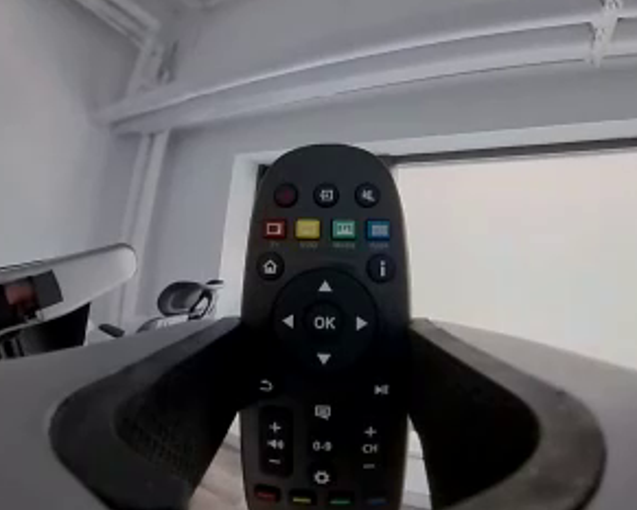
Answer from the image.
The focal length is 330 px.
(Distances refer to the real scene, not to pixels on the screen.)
- distance between pixel <169, 36> and pixel <530, 239>: 3.01 meters
- line length pixel <541, 112> to pixel <609, 228>: 0.70 meters
- pixel <25, 152> minus pixel <530, 239> depth: 0.23 meters
- estimated depth of pixel <541, 112>: 1.22 meters
